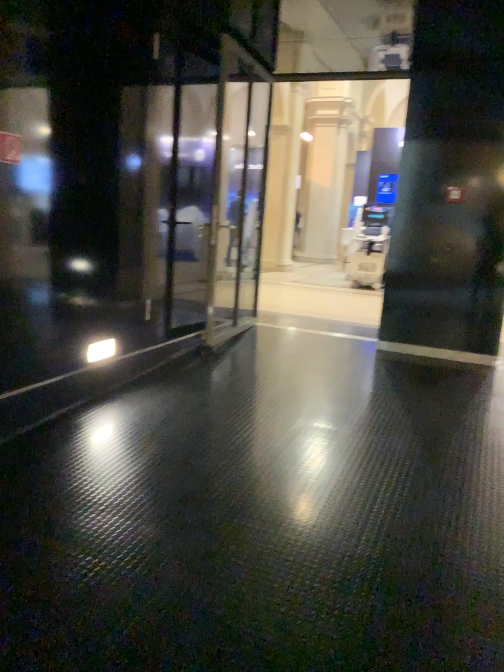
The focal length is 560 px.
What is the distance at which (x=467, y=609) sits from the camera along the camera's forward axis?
2031mm

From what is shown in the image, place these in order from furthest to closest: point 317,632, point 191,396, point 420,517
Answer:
point 191,396
point 420,517
point 317,632

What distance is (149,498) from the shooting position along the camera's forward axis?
2.63 meters

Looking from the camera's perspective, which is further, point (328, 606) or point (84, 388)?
point (84, 388)

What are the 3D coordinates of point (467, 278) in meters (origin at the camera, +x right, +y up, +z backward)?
(1.86, 0.43, -4.82)

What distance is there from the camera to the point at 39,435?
10.6ft

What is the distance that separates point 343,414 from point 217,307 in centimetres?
171

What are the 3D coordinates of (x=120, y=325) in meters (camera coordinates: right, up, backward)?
(-0.96, 0.02, -4.14)

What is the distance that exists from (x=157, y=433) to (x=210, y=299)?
1822mm

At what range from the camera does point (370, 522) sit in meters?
2.51

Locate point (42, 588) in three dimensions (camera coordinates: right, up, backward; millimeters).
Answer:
(-747, -926, -2002)

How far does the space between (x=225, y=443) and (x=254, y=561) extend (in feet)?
3.47

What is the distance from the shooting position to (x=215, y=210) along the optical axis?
15.4 ft

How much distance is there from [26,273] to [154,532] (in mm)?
1611

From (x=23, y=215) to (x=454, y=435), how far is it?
2803 millimetres

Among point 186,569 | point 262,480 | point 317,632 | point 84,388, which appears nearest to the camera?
point 317,632

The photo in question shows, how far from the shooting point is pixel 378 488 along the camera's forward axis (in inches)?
110

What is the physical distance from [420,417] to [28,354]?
249 cm

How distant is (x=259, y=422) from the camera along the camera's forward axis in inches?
139

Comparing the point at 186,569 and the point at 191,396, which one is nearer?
the point at 186,569

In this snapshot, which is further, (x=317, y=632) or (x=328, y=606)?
(x=328, y=606)

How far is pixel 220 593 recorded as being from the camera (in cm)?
202

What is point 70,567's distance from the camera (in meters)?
2.13
